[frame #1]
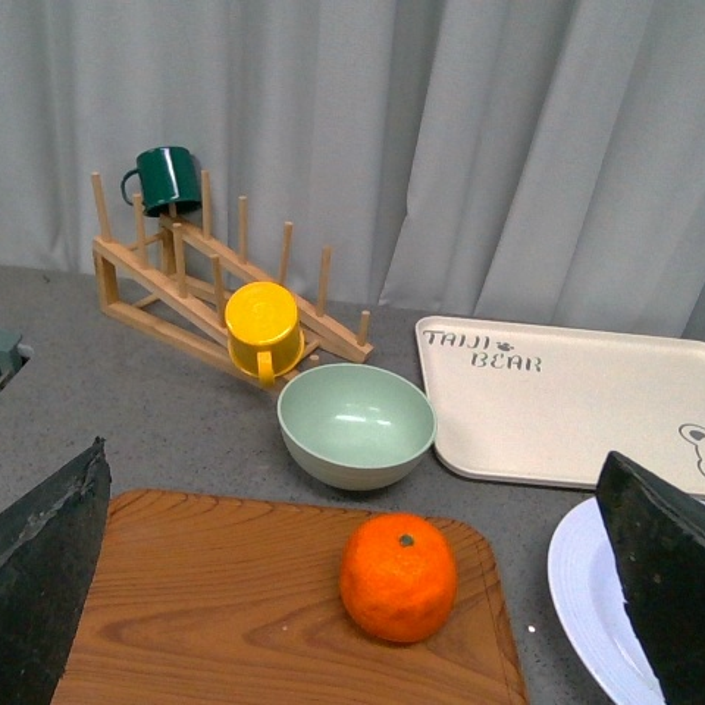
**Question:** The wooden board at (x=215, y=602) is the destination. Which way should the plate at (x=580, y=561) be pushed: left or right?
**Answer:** left

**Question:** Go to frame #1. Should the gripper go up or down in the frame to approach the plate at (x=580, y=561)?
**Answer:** down

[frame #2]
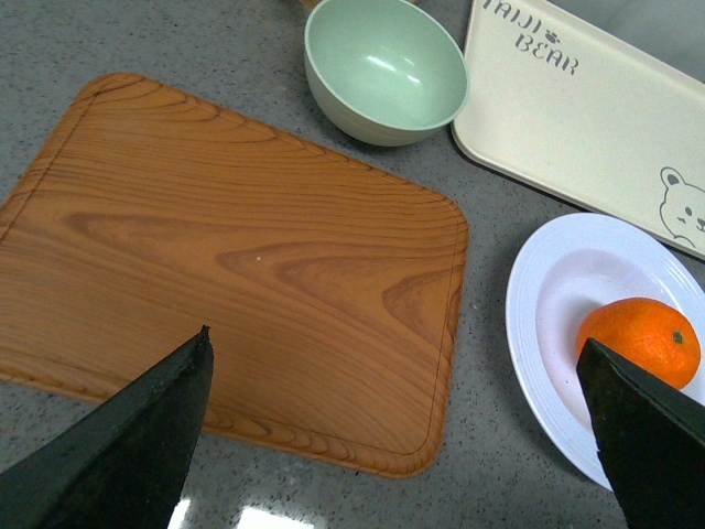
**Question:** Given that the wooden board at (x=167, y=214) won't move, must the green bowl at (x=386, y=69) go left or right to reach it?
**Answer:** left

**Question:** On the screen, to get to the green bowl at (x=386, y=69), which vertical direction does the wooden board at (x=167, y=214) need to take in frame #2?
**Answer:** up

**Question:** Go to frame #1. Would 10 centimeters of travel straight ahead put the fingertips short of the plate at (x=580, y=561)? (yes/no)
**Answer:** Yes.

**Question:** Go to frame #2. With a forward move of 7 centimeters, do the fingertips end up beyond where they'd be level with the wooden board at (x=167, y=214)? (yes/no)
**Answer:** No.

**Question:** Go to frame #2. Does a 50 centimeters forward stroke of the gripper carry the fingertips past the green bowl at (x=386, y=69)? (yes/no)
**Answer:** Yes.

